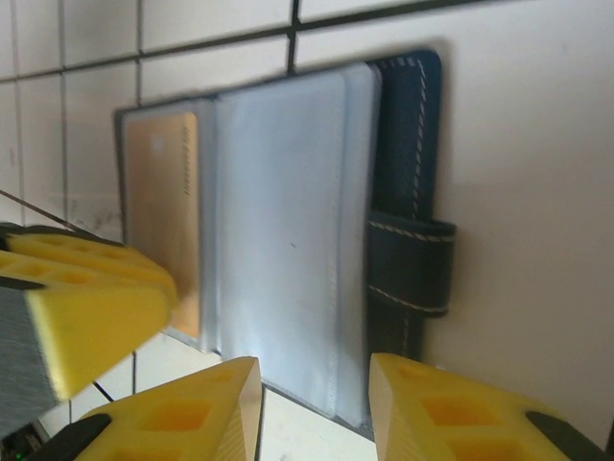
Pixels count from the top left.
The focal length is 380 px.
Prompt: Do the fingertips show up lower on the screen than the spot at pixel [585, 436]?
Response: No.

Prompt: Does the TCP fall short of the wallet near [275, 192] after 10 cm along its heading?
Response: No

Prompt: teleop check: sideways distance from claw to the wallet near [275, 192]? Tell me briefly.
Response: Roughly 1.2 cm to the left.

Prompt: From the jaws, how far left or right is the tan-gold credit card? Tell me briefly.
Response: From here, 6.3 cm to the left.

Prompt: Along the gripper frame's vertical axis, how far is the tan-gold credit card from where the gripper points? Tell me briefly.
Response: 3.4 cm up relative to the gripper axis.

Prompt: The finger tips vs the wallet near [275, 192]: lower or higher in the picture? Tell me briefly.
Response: The finger tips are lower in the picture.

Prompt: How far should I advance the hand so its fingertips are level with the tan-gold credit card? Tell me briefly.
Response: The tan-gold credit card: 8.9 cm.

